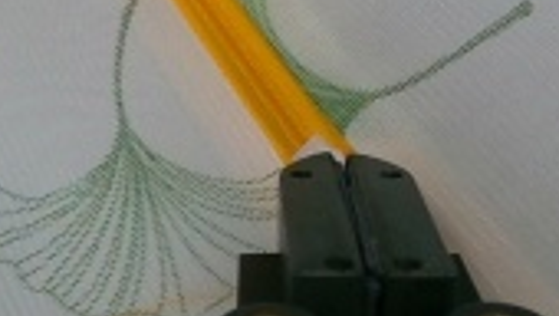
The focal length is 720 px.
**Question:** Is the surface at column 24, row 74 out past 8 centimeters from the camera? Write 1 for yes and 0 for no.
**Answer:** 1

